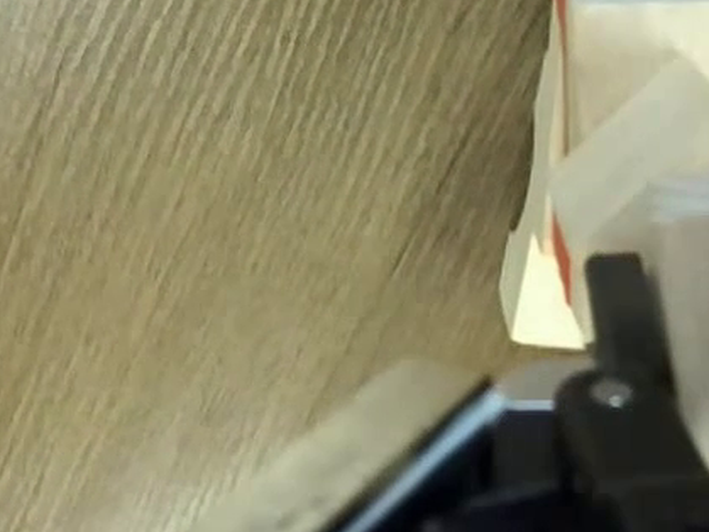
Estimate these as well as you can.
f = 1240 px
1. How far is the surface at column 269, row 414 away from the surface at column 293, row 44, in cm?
9.8 cm
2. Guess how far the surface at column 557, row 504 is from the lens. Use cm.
12.4 cm
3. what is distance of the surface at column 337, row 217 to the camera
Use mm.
307 mm
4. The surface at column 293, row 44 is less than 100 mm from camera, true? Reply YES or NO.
NO
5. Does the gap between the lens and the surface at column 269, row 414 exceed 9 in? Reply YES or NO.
YES
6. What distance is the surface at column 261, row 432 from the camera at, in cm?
33.1 cm
